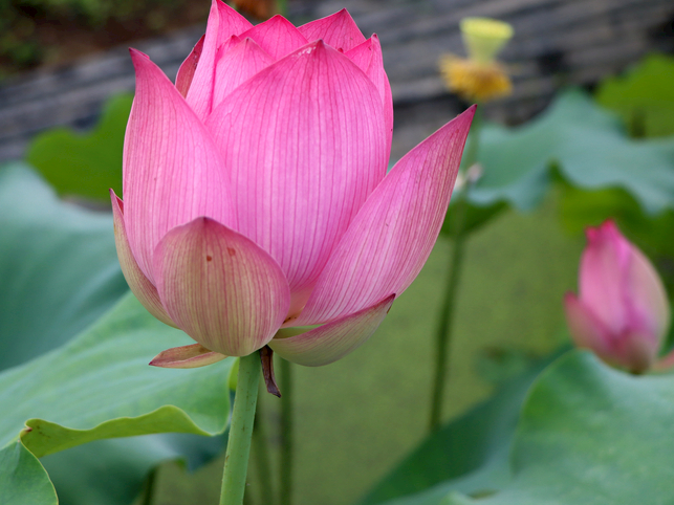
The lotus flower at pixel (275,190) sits 35.5 cm from the camera.
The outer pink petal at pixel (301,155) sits 35.3 cm from the camera.
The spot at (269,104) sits 35.2 cm from the camera.
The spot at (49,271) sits 66.9 cm from the camera.
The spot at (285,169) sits 35.3 cm from the camera.
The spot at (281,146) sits 35.3 cm from the camera.
